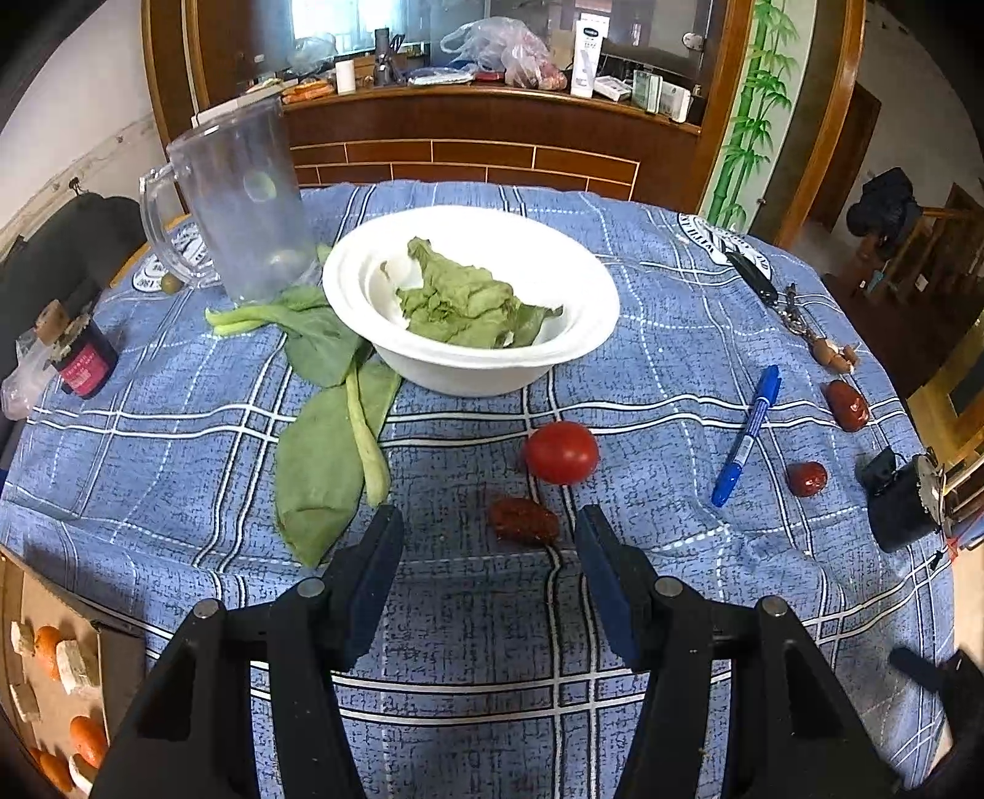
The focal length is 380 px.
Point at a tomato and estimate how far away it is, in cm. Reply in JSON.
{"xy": [561, 452], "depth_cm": 16.1}
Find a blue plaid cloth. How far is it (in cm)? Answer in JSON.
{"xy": [646, 259], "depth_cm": 28.8}
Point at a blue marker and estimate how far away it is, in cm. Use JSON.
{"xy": [748, 434], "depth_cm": 19.1}
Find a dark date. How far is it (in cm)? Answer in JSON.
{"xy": [523, 521], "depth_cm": 15.3}
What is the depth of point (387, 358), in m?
0.18
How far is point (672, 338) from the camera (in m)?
0.24
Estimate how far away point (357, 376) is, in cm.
19.8
